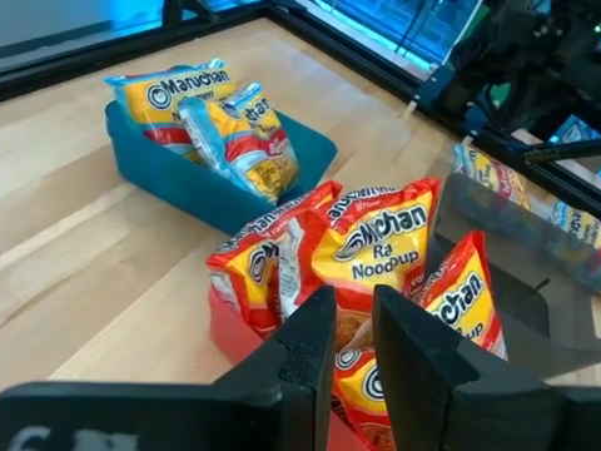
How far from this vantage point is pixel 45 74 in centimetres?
42.3

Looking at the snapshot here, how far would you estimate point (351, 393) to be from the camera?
21.1 cm

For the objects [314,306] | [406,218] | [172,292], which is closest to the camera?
[314,306]

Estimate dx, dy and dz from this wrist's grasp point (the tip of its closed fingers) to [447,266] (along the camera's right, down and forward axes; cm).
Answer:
(7.8, 0.5, 13.9)

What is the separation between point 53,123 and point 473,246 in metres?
0.39

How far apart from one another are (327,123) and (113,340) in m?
0.39

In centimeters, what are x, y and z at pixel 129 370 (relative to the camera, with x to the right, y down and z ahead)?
(-11.6, 9.8, 27.7)

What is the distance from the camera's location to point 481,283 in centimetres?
24.2

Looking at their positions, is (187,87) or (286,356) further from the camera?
(187,87)

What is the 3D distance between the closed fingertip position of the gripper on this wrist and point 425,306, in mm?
133

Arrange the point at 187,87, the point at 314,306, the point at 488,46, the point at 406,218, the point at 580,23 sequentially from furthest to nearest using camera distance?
the point at 488,46 → the point at 580,23 → the point at 187,87 → the point at 406,218 → the point at 314,306

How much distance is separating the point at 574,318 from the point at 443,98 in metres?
0.39

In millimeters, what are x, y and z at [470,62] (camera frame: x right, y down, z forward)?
(249, -240, 585)

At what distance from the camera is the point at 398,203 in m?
0.27

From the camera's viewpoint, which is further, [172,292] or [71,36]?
[71,36]

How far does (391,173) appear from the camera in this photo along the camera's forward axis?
530 millimetres

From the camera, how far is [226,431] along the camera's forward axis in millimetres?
36

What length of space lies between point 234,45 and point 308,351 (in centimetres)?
62.8

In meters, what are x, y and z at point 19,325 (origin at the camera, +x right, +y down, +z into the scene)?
(-0.187, 0.066, 0.273)

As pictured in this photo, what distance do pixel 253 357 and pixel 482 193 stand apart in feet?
1.36

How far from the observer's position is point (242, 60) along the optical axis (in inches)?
23.31

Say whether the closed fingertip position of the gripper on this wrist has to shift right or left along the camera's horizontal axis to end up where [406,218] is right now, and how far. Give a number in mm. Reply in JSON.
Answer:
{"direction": "right", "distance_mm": 56}

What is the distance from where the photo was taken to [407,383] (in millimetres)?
75

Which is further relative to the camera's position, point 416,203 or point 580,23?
point 580,23

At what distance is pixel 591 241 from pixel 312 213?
47.9cm

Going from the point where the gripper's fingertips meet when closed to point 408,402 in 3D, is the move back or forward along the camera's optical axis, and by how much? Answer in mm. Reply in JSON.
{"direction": "back", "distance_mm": 34}

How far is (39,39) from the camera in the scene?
2193 mm
